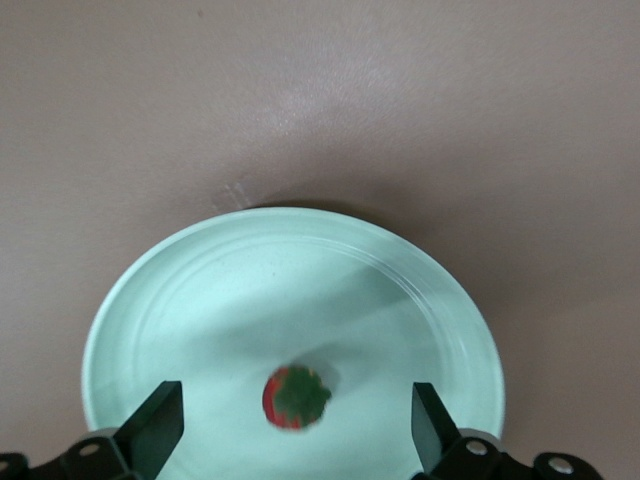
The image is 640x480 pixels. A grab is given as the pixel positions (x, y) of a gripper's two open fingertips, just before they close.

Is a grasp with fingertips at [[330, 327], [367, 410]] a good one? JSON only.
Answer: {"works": false, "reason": "misses"}

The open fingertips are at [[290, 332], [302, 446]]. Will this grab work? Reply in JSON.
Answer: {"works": true}

